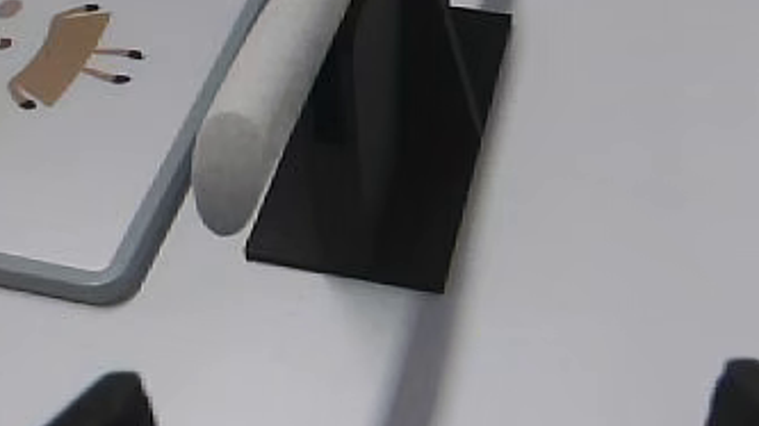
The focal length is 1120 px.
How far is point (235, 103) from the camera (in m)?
0.273
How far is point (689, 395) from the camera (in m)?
0.391
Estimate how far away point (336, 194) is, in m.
0.383
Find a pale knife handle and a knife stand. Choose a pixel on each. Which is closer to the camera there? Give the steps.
Pale knife handle: pixel (245, 133), depth ≈ 27.0 cm
Knife stand: pixel (377, 171), depth ≈ 39.8 cm
Comparison: 27.0 < 39.8
Answer: pale knife handle
